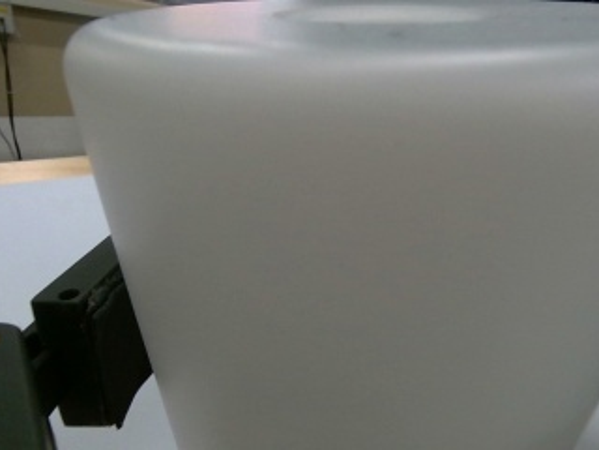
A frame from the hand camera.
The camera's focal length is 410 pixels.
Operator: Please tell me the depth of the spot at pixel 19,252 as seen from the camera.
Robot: 0.290m.
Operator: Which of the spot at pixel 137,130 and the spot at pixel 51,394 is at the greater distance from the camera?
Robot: The spot at pixel 51,394.
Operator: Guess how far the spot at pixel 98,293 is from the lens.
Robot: 0.073m.
